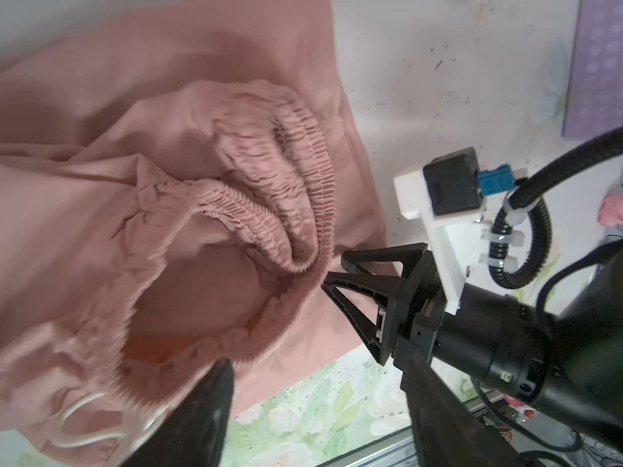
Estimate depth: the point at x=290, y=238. Close to 192 mm.
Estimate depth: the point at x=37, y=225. Close to 152 mm.
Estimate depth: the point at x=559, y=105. Close to 298 mm.
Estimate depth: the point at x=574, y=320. Close to 135 mm.
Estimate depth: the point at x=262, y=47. Close to 192 mm.
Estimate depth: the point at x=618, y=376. Close to 116 mm.
